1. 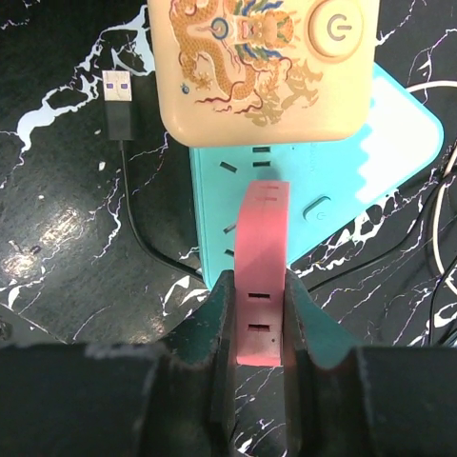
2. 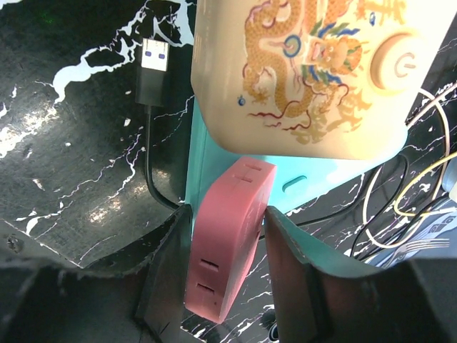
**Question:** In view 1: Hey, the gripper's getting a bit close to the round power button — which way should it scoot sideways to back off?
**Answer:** left

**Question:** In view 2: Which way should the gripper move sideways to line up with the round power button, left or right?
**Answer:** right

